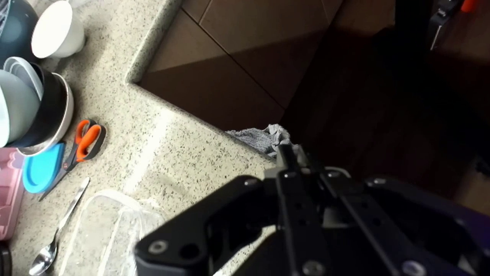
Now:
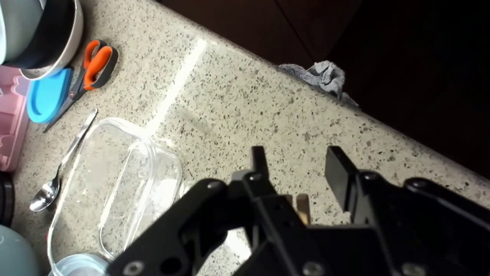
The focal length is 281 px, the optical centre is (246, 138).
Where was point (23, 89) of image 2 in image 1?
[18, 163]
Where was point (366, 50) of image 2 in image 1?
[325, 91]
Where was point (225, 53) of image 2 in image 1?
[194, 129]
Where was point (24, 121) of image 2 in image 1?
[20, 191]
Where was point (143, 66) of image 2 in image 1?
[128, 140]
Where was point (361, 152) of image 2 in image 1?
hidden
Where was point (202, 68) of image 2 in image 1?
[177, 142]
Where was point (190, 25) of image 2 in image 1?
[165, 106]
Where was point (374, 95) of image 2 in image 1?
[336, 130]
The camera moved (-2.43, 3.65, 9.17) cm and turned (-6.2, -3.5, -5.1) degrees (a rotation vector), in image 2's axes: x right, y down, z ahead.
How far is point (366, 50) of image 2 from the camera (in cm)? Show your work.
Match in image 1: (325, 91)
Lens distortion: small
Corrected for the turn = (325, 91) rotated by (6.2, 3.5, 5.1) degrees = (351, 66)
Parallax in y = 66 - 50 = 16 px
Pixels from centre = 66 - 138 = -72 px
Depth = (focal length * move down - pixels from centre * move ahead) / parallax = (281 * 3.65 - (-72) * 9.17) / 16 = (1025.65 - (-660.24)) / 16 = 1685.89 / 16 = 105.4 cm
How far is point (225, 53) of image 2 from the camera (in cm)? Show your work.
Match in image 1: (194, 129)
Lens distortion: small
Corrected for the turn = (194, 129) rotated by (6.2, 3.5, 5.1) degrees = (213, 95)
Parallax in y = 95 - 53 = 42 px
Pixels from centre = 95 - 138 = -43 px
Depth = (focal length * move down - pixels from centre * move ahead) / parallax = (281 * 3.65 - (-43) * 9.17) / 42 = (1025.65 - (-394.31)) / 42 = 1419.96 / 42 = 33.8 cm
